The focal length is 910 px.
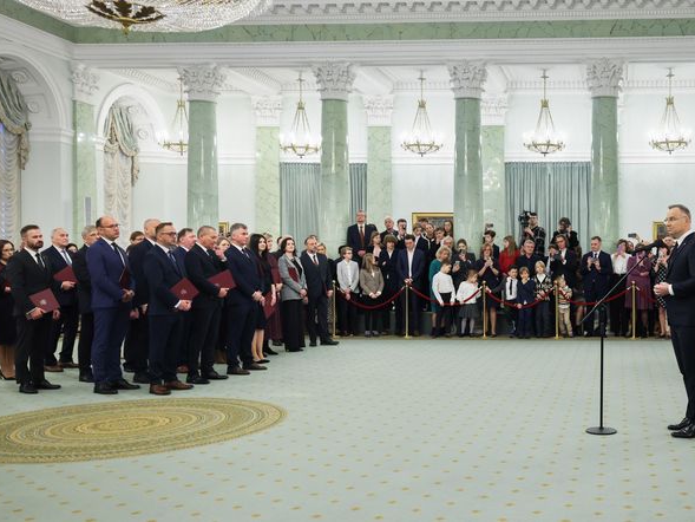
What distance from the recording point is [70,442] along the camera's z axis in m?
7.56

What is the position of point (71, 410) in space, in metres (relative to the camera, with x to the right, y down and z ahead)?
(-2.74, 1.48, 9.09)

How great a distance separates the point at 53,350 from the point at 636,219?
17.2 metres

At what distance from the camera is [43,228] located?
62.0ft

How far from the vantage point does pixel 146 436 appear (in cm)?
779

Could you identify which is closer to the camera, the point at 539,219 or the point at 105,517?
the point at 105,517

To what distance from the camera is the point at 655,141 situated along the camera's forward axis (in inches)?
884

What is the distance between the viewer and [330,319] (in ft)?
56.3

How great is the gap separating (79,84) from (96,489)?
1455 cm

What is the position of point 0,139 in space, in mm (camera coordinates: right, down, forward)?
(-6938, -2419, 18331)

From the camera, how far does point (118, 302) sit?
1011cm

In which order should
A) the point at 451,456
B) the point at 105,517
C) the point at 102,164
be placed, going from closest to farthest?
the point at 105,517 → the point at 451,456 → the point at 102,164

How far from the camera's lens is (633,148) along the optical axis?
24460mm

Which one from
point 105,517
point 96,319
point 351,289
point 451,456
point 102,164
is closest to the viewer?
point 105,517

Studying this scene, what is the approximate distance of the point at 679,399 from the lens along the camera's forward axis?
952 cm

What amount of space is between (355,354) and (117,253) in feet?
15.6

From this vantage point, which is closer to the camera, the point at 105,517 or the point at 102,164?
the point at 105,517

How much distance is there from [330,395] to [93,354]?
2656 millimetres

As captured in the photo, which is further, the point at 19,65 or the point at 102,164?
the point at 102,164

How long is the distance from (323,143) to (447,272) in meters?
4.14

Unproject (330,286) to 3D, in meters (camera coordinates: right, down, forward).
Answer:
(-0.29, 0.45, 16.07)

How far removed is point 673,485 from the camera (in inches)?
239

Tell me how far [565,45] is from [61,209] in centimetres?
1074
